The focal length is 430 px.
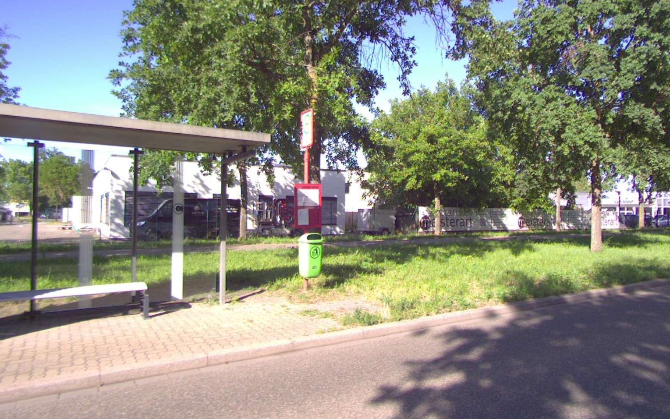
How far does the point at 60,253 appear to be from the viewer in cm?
1211

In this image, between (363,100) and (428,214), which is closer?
(363,100)

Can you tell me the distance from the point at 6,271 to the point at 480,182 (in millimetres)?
27386

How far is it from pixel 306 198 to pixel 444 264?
16.5ft

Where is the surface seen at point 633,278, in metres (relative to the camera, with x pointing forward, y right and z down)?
(9.71, 6.49, 1.45)

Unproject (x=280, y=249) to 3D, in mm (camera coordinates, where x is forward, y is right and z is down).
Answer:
(13556, -1732, 1195)

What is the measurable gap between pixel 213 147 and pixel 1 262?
23.0ft

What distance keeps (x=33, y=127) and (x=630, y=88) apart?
1403 cm

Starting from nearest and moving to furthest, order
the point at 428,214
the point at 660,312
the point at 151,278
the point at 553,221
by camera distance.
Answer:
the point at 660,312, the point at 151,278, the point at 428,214, the point at 553,221

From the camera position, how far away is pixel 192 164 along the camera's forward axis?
25.7 m

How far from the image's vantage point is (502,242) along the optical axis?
17.2 metres

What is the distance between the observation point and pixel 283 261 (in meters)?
10.6

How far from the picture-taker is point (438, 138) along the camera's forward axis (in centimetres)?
2374

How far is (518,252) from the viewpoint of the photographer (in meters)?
13.3

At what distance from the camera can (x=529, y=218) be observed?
34923 mm

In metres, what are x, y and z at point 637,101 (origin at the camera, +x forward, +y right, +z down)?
(13.50, 9.22, -3.16)

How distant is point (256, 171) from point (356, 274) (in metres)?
15.5

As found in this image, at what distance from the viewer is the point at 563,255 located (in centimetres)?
1282

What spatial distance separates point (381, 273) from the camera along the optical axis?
9.28 metres

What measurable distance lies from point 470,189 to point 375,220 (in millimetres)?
8386

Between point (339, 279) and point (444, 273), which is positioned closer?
point (339, 279)

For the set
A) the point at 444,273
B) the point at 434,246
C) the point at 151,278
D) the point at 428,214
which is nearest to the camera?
the point at 151,278

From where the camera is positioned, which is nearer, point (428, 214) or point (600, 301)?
point (600, 301)
